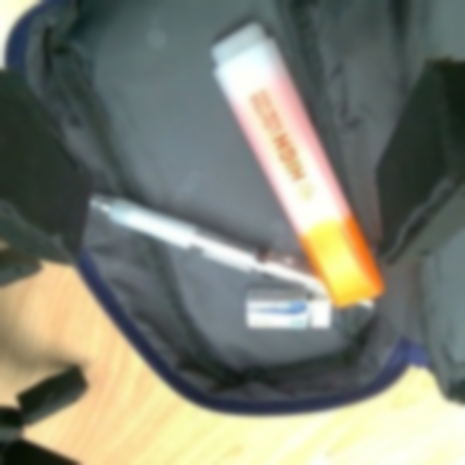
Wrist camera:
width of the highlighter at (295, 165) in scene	2.4 centimetres
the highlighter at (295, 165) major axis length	12.0 centimetres
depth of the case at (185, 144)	18.4 centimetres
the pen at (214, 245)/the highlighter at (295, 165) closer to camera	the highlighter
